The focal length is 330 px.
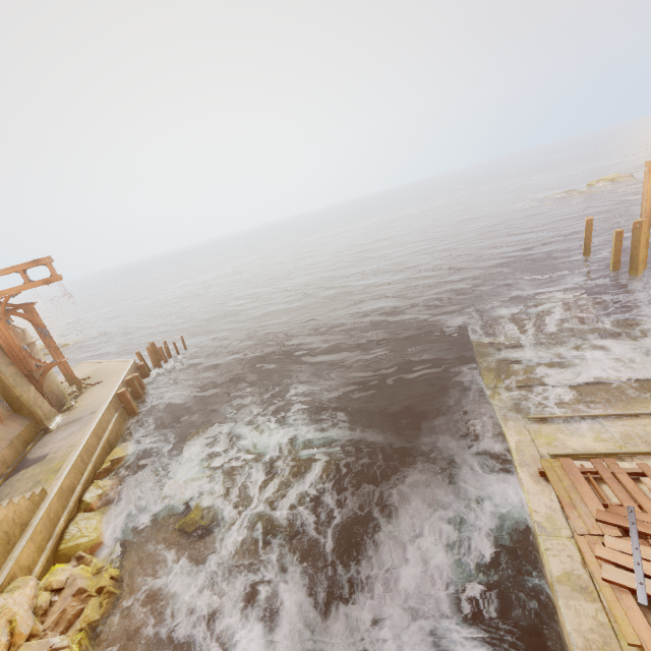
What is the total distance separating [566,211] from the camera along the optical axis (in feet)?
126

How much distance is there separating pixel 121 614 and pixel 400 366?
12630 mm

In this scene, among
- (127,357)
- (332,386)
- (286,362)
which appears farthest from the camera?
(127,357)

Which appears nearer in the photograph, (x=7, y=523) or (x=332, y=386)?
(x=7, y=523)

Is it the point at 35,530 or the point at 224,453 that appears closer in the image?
the point at 35,530

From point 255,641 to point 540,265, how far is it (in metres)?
26.3

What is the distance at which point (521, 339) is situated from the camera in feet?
45.1

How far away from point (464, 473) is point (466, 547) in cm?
216

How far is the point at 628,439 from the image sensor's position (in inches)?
308

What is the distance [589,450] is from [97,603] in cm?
1213

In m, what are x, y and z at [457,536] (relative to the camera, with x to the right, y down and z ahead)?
(3.07, 4.91, 7.58)

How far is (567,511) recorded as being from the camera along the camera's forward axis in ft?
20.4

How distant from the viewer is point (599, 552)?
17.3 ft

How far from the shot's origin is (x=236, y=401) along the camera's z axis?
16891mm

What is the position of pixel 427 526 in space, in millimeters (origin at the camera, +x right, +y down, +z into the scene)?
(2500, 4913, 7961)

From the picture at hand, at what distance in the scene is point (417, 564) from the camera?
23.8 feet

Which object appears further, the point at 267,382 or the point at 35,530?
the point at 267,382

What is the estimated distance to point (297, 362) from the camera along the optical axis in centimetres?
1928

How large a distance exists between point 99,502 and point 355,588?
8.80 m

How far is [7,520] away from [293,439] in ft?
25.7

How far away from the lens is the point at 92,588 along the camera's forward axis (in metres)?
7.82

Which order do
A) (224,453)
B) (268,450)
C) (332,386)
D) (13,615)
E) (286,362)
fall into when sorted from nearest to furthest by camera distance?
(13,615) → (268,450) → (224,453) → (332,386) → (286,362)

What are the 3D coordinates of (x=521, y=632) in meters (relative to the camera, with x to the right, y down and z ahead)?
(3.50, 5.48, 5.82)
